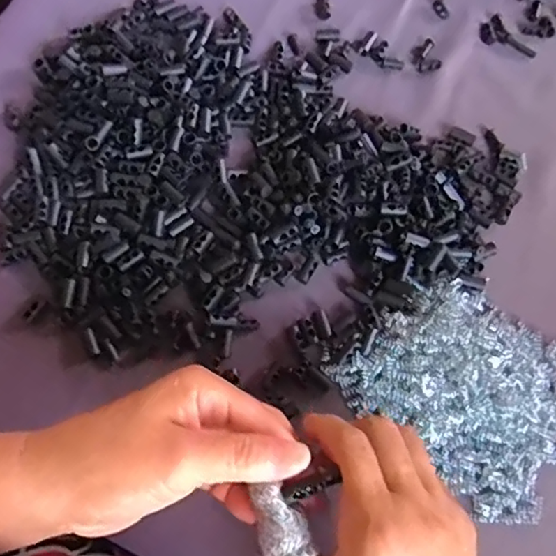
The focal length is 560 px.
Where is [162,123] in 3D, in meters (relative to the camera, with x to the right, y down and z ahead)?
(-0.080, -0.106, 0.382)

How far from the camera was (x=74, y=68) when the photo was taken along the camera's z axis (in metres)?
0.387

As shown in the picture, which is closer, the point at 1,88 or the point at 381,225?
the point at 381,225

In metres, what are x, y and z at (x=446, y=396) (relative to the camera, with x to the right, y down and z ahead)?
(0.101, 0.071, 0.334)

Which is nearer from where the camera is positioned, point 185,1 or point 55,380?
point 55,380

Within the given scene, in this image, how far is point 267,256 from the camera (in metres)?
0.360

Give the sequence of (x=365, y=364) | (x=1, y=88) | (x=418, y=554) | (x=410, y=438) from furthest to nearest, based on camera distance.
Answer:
1. (x=1, y=88)
2. (x=365, y=364)
3. (x=410, y=438)
4. (x=418, y=554)

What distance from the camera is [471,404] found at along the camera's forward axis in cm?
33.3

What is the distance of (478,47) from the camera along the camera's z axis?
0.426 m

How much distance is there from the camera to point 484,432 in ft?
1.091

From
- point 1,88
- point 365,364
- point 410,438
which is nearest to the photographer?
point 410,438

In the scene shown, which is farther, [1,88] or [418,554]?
[1,88]

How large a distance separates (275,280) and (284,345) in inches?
1.69

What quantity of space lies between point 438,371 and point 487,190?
0.138 meters

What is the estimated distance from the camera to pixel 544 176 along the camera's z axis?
403 mm

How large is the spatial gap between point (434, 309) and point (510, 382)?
6.2 cm

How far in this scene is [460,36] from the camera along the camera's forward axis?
42.9 cm

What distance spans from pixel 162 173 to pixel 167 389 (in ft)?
0.559

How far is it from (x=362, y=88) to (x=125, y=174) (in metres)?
0.184

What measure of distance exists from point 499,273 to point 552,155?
0.351ft

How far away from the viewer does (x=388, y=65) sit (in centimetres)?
42.0

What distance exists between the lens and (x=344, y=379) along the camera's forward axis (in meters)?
0.348

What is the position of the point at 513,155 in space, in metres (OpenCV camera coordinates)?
(0.168, -0.088, 0.399)
